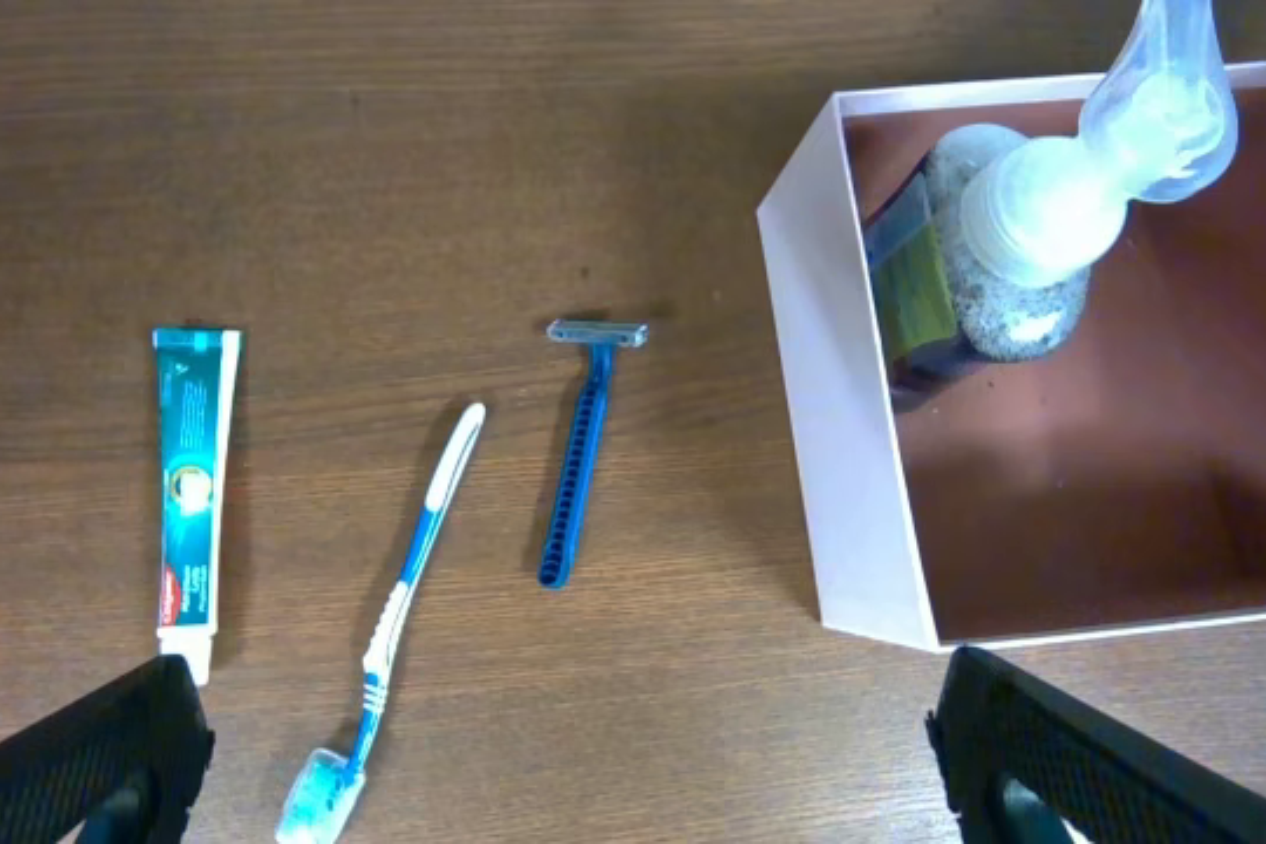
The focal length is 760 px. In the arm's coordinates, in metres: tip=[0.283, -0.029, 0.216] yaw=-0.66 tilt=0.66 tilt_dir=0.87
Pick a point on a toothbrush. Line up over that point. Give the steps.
Toothbrush: at (331, 777)
Spot straight below the gripper: (553, 614)
Offset right in the image ≈ -0.084 m
Offset up in the image ≈ -0.061 m
Image right, in the arm's axes = (cos(yaw), sin(yaw)) = (cos(-0.66), sin(-0.66)) = (0.790, -0.613)
Image up, in the arm's axes = (-sin(yaw), cos(yaw)) = (0.613, 0.790)
Move = offset right × image right + offset up × image up = -0.084 × (0.790, -0.613) + (-0.061) × (0.613, 0.790) = (-0.104, 0.003) m
Target = tip + move = (0.283, -0.029) + (-0.104, 0.003) = (0.179, -0.026) m
Length of the move = √((-0.104)² + 0.003²) = 0.104 m
Lined up before moving (within 0.02 m)? 0.104 ≥ 0.02, so no
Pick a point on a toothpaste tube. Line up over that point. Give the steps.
Toothpaste tube: at (195, 350)
Spot straight below the gripper: (553, 614)
Offset right in the image ≈ -0.152 m
Offset up in the image ≈ 0.106 m
Image right, in the arm's axes = (cos(yaw), sin(yaw)) = (cos(-0.66), sin(-0.66)) = (0.790, -0.613)
Image up, in the arm's axes = (-sin(yaw), cos(yaw)) = (0.613, 0.790)
Move = offset right × image right + offset up × image up = -0.152 × (0.790, -0.613) + 0.106 × (0.613, 0.790) = (-0.055, 0.177) m
Target = tip + move = (0.283, -0.029) + (-0.055, 0.177) = (0.228, 0.148) m
Length of the move = √((-0.055)² + 0.177²) = 0.185 m
Lined up before moving (within 0.02 m)? 0.185 ≥ 0.02, so no
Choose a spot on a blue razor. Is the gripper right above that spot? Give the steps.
Blue razor: at (603, 336)
Spot straight below the gripper: (553, 614)
Offset right in the image ≈ 0.020 m
Offset up in the image ≈ 0.117 m
Image right, in the arm's axes = (cos(yaw), sin(yaw)) = (cos(-0.66), sin(-0.66)) = (0.790, -0.613)
Image up, in the arm's axes = (-sin(yaw), cos(yaw)) = (0.613, 0.790)
Move = offset right × image right + offset up × image up = 0.020 × (0.790, -0.613) + 0.117 × (0.613, 0.790) = (0.088, 0.080) m
Target = tip + move = (0.283, -0.029) + (0.088, 0.080) = (0.371, 0.051) m
Length of the move = √(0.088² + 0.080²) = 0.119 m
Lined up (within 0.02 m)? 0.119 ≥ 0.02, so no
